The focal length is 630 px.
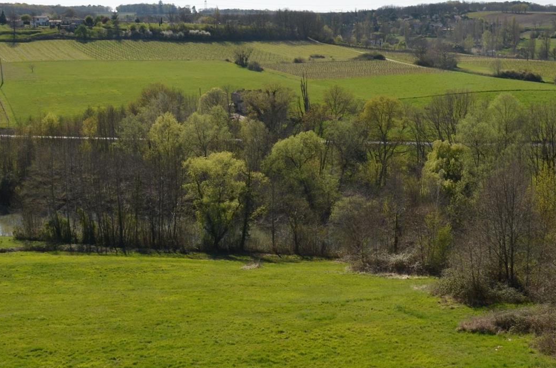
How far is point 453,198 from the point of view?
5233 cm

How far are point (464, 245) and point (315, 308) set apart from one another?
33.4 feet

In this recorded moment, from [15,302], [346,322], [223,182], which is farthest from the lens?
[223,182]

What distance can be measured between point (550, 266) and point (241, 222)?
1479 inches

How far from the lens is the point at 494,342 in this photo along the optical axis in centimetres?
2783

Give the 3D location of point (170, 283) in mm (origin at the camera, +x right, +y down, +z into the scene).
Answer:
(-7094, 6618, 43970)

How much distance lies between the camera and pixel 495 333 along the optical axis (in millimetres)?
29037

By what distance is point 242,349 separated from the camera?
2938 centimetres

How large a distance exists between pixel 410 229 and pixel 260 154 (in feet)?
76.0

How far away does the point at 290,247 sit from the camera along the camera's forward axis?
2324 inches

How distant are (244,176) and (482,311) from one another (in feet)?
105

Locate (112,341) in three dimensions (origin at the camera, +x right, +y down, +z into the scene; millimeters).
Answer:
(-7666, 7343, 30986)

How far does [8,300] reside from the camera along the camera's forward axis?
3958 centimetres

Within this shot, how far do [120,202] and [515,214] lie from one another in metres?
37.8

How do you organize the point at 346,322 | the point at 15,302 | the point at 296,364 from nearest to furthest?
1. the point at 296,364
2. the point at 346,322
3. the point at 15,302

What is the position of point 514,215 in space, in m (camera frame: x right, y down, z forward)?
(13.79, 1.84, 35.98)

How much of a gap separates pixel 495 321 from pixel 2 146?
67.5 m

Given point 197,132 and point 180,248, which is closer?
point 180,248

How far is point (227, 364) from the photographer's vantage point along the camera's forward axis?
27899mm

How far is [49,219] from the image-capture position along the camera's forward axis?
6393cm

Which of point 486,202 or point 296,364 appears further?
point 486,202

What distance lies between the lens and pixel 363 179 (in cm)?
7204

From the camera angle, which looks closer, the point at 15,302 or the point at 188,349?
the point at 188,349
